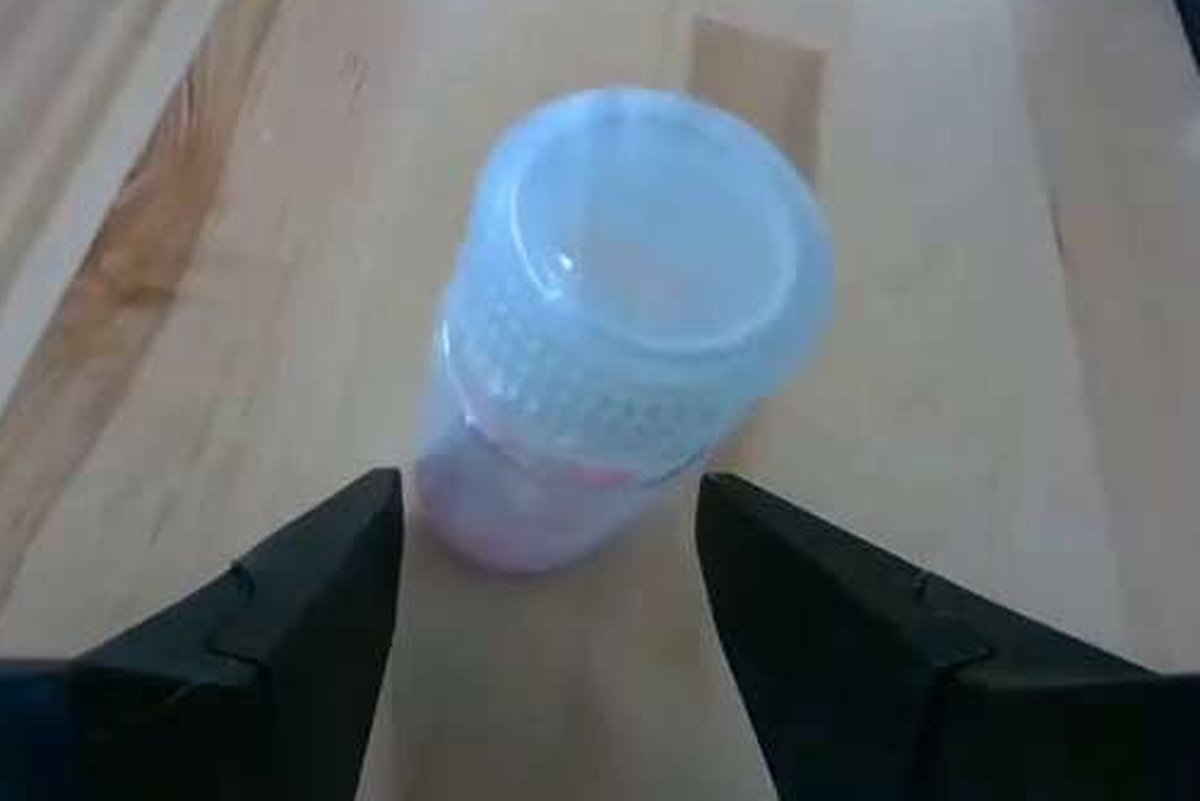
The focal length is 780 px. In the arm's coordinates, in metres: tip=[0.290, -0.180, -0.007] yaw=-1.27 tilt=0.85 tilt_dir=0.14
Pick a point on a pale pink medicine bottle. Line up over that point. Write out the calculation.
Pale pink medicine bottle: at (621, 318)
Going straight down, the gripper lands at: (565, 510)
Error right in the picture ≈ -0.009 m (as if seen from straight overhead; perspective puts the point's pixel right of the landing spot)
Error up in the picture ≈ -0.001 m
Picture right, in the arm's axes = (cos(yaw), sin(yaw)) = (cos(-1.27), sin(-1.27)) = (0.296, -0.955)
Picture up, in the arm's axes = (-sin(yaw), cos(yaw)) = (0.955, 0.296)
Move = error right × picture right + error up × picture up = -0.009 × (0.296, -0.955) + (-0.001) × (0.955, 0.296) = (-0.004, 0.008) m
Goal = tip + move = (0.290, -0.180) + (-0.004, 0.008) = (0.286, -0.172) m
Length of the move = √((-0.004)² + 0.008²) = 0.009 m
Lined up to begin with (within 0.02 m)? 0.009 < 0.02, so yes
